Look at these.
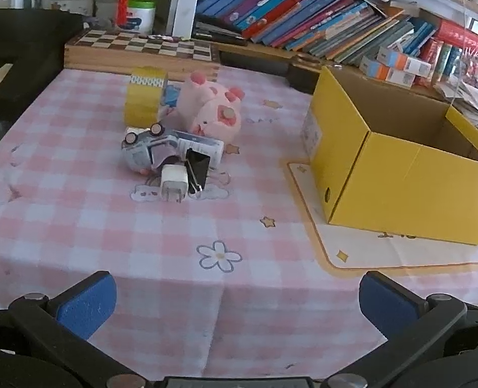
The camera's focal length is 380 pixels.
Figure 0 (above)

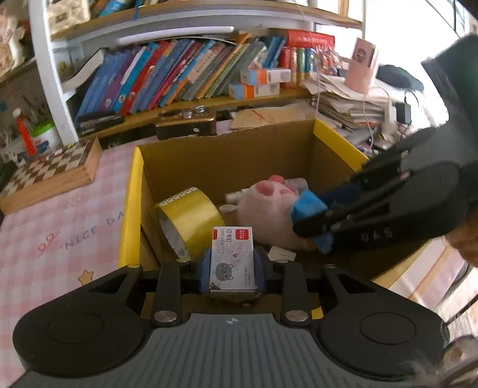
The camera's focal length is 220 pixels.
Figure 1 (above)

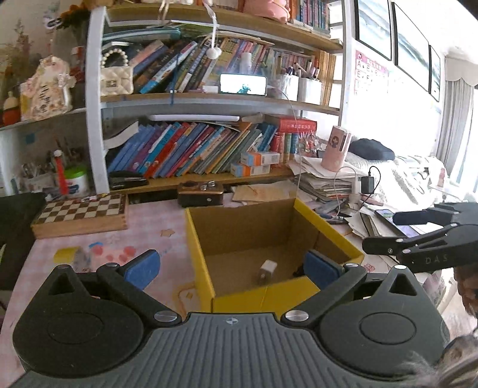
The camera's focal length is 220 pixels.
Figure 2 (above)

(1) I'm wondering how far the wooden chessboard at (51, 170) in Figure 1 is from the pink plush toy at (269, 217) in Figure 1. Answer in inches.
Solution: 18 in
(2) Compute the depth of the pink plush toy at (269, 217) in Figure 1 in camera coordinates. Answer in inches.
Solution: 9 in
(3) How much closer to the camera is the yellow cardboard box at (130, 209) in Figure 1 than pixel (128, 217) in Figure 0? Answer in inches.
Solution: 7 in
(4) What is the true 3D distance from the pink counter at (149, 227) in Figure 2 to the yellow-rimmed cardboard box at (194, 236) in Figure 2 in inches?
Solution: 11 in
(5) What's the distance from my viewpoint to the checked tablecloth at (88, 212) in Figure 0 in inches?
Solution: 13 in
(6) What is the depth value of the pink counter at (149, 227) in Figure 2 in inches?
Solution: 22 in
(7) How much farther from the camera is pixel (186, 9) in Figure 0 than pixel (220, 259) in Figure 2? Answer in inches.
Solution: 10 in
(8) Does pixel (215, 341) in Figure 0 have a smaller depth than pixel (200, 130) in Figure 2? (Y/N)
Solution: Y
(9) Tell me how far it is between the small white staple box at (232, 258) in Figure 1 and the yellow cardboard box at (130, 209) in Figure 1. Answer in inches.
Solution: 4 in
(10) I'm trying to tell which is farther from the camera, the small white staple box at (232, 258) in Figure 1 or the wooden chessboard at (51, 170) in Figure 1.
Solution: the wooden chessboard
